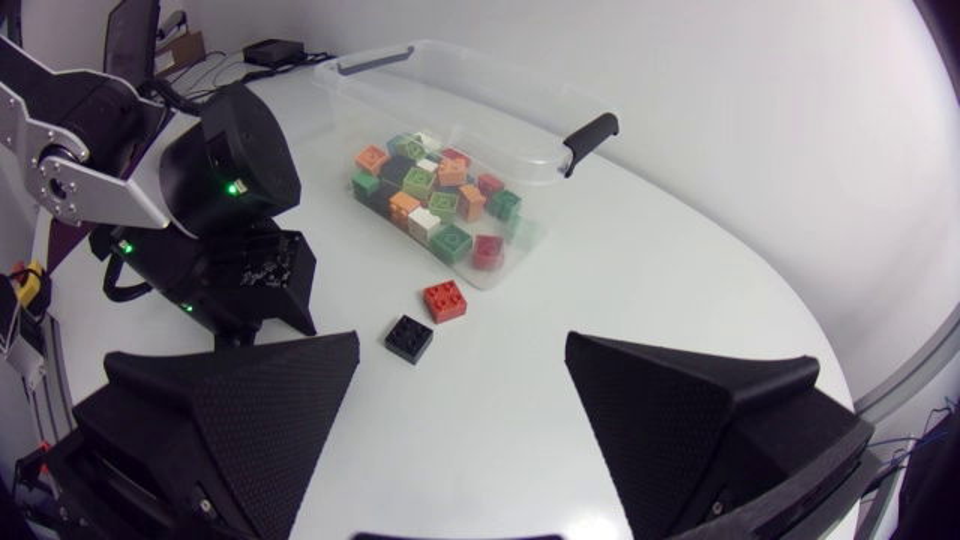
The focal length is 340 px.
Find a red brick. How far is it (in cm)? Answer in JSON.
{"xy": [443, 302], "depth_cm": 31.5}
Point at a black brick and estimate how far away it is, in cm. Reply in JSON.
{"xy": [408, 338], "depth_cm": 28.9}
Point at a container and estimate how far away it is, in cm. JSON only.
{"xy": [449, 68], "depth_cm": 40.2}
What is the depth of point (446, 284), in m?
0.328
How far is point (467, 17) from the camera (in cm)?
57.3
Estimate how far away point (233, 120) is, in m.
0.132
